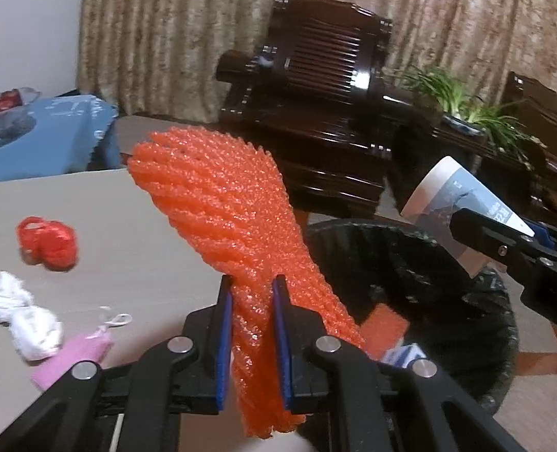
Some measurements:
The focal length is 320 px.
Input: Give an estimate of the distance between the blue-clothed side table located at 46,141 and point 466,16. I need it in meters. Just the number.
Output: 2.216
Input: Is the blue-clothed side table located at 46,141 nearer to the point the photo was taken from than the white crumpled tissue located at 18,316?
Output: no
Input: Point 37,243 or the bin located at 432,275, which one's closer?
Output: point 37,243
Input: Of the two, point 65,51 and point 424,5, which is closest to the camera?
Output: point 424,5
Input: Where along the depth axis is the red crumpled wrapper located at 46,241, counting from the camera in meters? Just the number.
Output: 0.292
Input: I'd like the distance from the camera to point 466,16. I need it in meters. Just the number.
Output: 1.381
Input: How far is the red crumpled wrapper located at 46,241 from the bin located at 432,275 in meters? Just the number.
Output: 0.538
